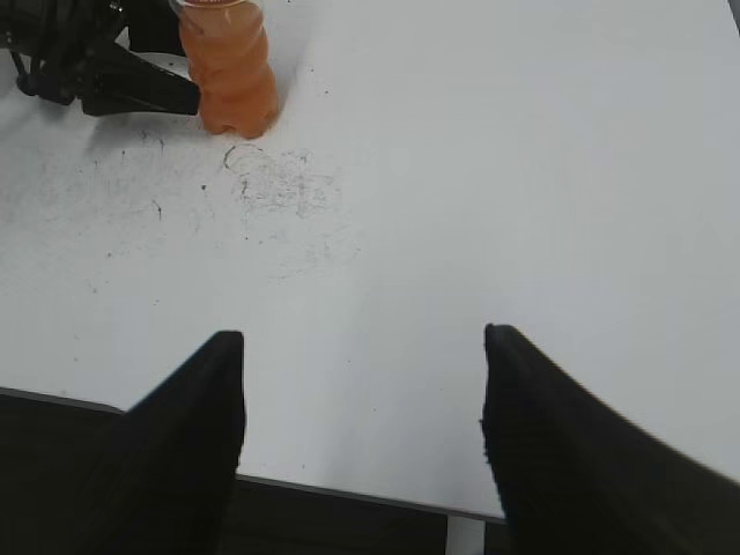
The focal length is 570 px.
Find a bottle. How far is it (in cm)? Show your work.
Location: (229, 69)
Edges: (190, 75), (268, 55)
Size in the image = sqrt((268 - 190)^2 + (75 - 55)^2) = 81 px
Actual size: about 5.5 cm
Depth = focal length * actual size / size in the image = 570 * 5.5 / 81 = 38.7 cm
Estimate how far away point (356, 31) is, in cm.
50.4
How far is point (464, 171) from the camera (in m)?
0.42
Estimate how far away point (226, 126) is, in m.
0.42
